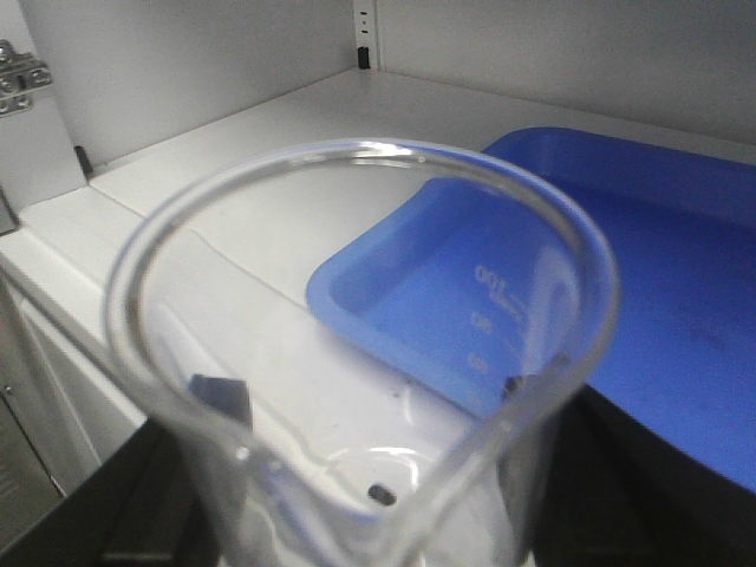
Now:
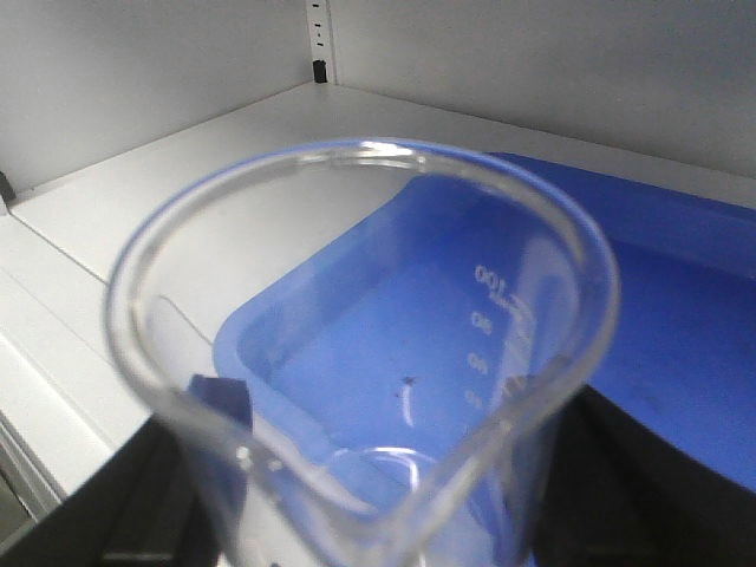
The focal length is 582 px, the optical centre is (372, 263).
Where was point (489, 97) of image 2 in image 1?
[532, 80]
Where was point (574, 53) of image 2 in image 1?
[618, 37]
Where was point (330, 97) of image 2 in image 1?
[372, 82]
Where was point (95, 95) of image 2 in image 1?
[162, 77]
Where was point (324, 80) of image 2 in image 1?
[367, 66]
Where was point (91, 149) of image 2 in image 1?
[157, 129]
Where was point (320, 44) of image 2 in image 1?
[365, 31]
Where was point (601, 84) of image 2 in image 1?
[644, 66]
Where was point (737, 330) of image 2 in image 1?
out of view
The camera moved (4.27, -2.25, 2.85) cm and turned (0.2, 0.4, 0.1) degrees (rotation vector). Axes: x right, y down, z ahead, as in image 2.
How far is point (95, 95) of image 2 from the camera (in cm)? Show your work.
In image 1: (162, 77)
Lens distortion: small
Without the rotation = (162, 77) rotated by (-0.2, -0.4, -0.1) degrees = (157, 79)
Parallax in x = 157 - 95 = 62 px
Pixels from centre = 157 - 372 = -215 px
Depth = (focal length * move right - pixels from centre * move ahead) / parallax = (582 * 4.27 - (-215) * 2.85) / 62 = (2485.14 - (-612.75)) / 62 = 3097.89 / 62 = 50.0 cm
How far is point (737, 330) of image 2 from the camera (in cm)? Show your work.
In image 1: out of view, so can't triangulate
Depth by eye ≈ 29.8 cm
